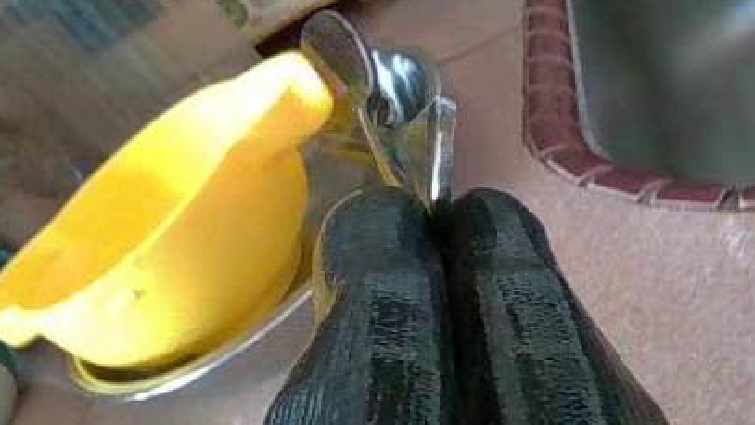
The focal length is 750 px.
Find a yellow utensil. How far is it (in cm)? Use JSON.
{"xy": [177, 242], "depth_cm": 20.5}
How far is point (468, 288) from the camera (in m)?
0.077
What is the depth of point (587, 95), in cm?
26.3
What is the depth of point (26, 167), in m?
0.337
